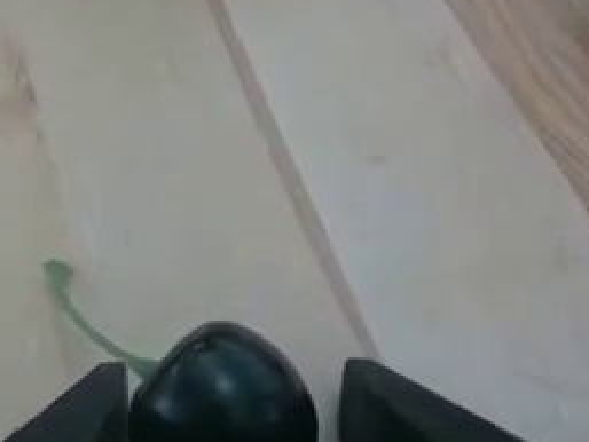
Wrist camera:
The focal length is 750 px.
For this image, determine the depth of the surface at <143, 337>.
4.7 inches
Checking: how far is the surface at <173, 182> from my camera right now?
5.4 inches
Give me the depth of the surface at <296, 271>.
5.0 inches
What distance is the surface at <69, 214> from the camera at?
5.2 inches
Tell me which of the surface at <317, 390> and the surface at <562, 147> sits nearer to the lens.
the surface at <317, 390>
